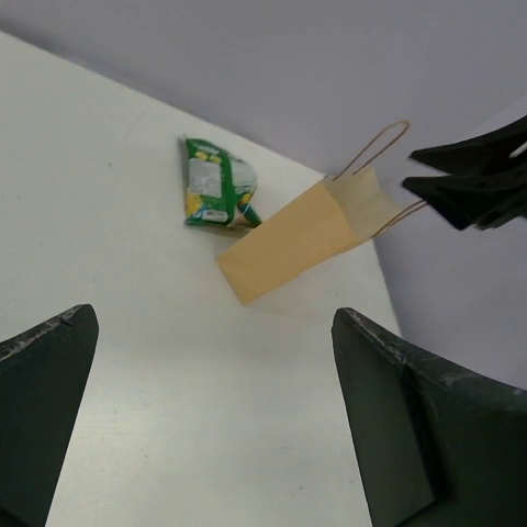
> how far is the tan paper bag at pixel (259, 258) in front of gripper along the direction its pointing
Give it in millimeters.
293
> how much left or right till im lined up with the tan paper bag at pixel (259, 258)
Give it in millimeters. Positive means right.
46
